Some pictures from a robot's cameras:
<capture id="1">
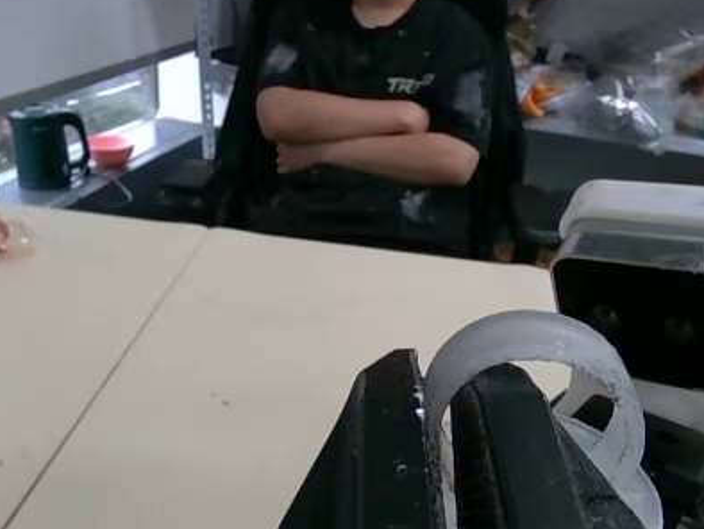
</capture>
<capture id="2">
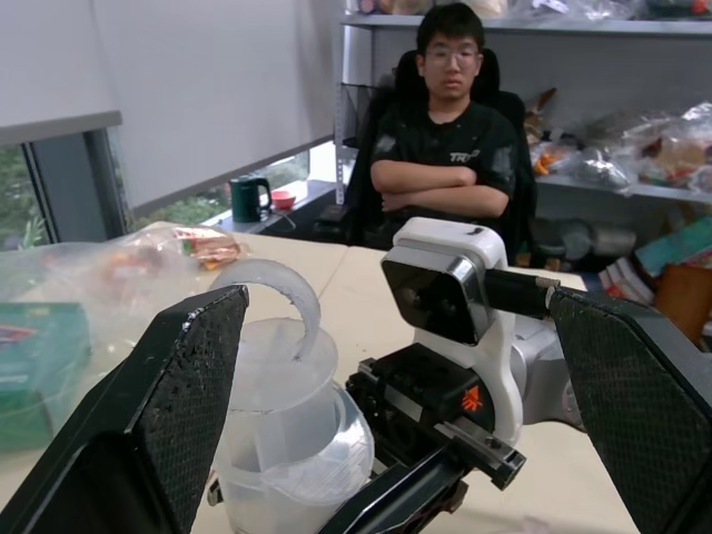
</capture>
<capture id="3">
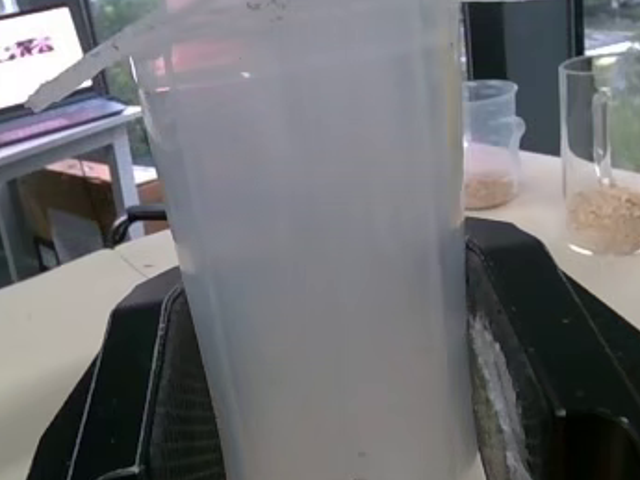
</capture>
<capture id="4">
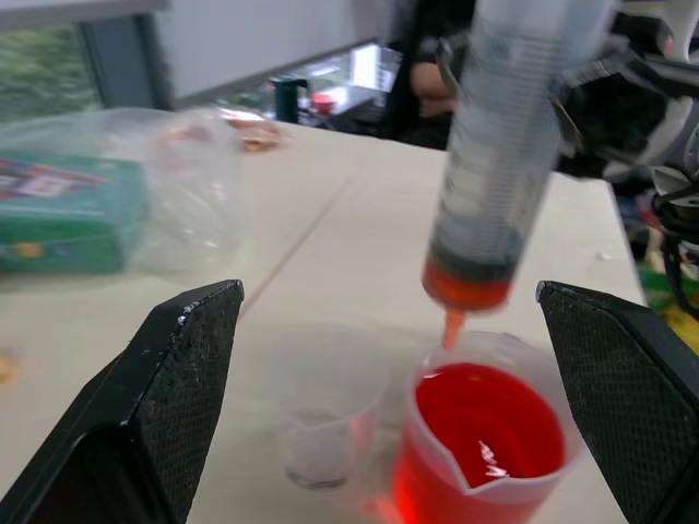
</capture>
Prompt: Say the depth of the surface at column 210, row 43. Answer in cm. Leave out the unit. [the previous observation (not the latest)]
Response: 7.0

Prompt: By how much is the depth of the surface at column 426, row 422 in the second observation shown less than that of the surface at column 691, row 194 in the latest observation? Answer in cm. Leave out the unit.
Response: 7.5

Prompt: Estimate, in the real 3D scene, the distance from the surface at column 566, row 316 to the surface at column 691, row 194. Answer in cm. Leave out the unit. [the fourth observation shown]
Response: 22.9

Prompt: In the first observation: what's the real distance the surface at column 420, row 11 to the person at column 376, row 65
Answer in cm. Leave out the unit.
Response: 11.6

